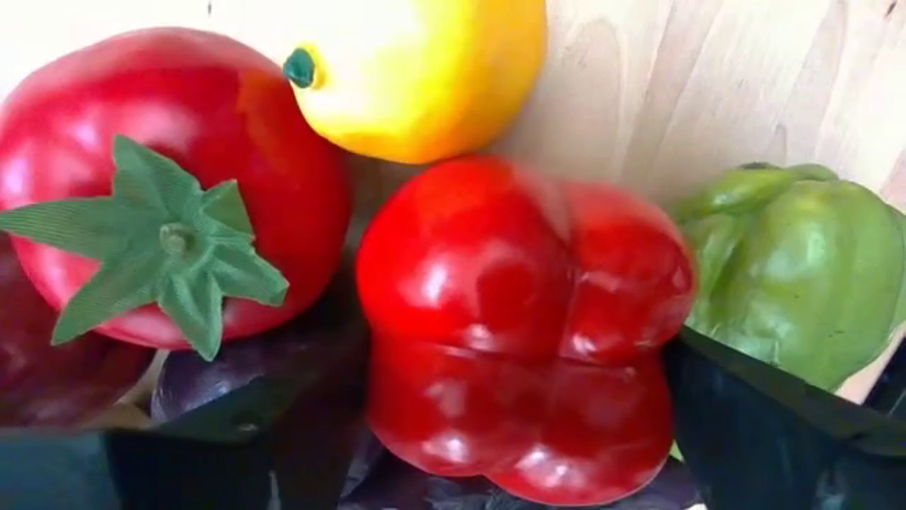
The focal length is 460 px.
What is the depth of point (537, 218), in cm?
8.3
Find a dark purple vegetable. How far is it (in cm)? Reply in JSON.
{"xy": [290, 340], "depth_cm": 12.0}
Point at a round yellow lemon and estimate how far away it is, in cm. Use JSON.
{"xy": [414, 71], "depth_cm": 8.8}
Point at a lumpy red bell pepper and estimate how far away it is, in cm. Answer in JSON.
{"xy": [527, 269], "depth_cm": 7.9}
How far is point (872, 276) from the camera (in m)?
0.124
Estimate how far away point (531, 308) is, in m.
0.080
